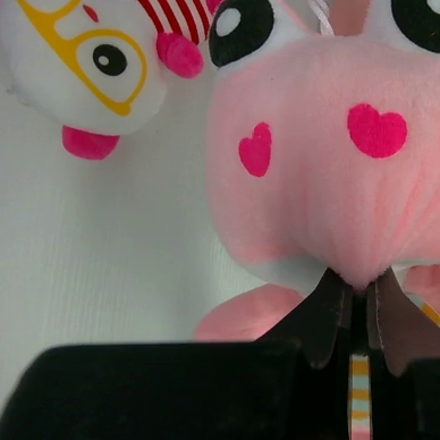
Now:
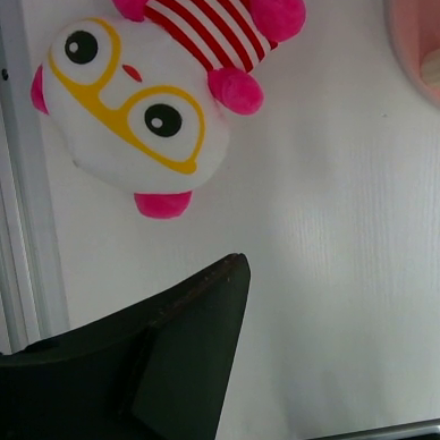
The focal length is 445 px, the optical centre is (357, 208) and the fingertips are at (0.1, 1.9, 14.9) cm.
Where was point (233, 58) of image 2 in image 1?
[182, 27]
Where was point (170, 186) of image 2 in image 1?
[101, 124]
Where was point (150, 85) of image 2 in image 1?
[104, 27]
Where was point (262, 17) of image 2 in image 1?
out of view
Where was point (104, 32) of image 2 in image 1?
out of view
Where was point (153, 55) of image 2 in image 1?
[113, 4]
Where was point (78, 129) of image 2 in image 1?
[26, 49]
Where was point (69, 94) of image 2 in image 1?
[25, 16]
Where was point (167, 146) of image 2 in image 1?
[108, 84]
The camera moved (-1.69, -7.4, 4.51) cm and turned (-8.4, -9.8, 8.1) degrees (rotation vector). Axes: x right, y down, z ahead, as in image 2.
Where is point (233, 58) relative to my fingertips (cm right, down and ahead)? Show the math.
Match in image 1: (182, 27)
Lens distortion: small
Corrected for the turn = (182, 27) rotated by (8.4, 9.8, -8.1) degrees = (228, -19)
Shift in y = -19 - 58 = -77 px
Pixels from centre = -19 - 208 = -227 px
Depth = (focal length · move down - pixels from centre · move ahead) / shift = (445 · (-7.4) - (-227) · 4.51) / (-77) = (-3293 - (-1023.77)) / (-77) = -2269.23 / (-77) = 29.5 cm
Right of the camera = (x - centre x) · depth / focal length = (233 - 357) · 29.5 / 445 = -8.2 cm
Down from the camera = (y - centre y) · depth / focal length = (58 - 208) · 29.5 / 445 = -9.9 cm
From the fingertips = (right, down, depth) - fingertips = (-8.2, -9.9, 29.5) - (0.1, 1.9, 14.9) = (-8.3, -11.8, 14.6) cm
Would closing now pinch that exact spot? no
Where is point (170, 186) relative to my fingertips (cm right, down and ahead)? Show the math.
Match in image 1: (101, 124)
Lens distortion: small
Corrected for the turn = (101, 124) rotated by (8.4, 9.8, -8.1) degrees = (175, 94)
Shift in y = 94 - 186 = -92 px
Pixels from centre = 94 - 208 = -114 px
Depth = (focal length · move down - pixels from centre · move ahead) / shift = (445 · (-7.4) - (-114) · 4.51) / (-92) = (-3293 - (-514.14)) / (-92) = -2778.86 / (-92) = 30.2 cm
Right of the camera = (x - centre x) · depth / focal length = (170 - 357) · 30.2 / 445 = -12.7 cm
Down from the camera = (y - centre y) · depth / focal length = (186 - 208) · 30.2 / 445 = -1.5 cm
From the fingertips = (right, down, depth) - fingertips = (-12.7, -1.5, 30.2) - (0.1, 1.9, 14.9) = (-12.8, -3.4, 15.3) cm
Would closing now pinch that exact spot? no
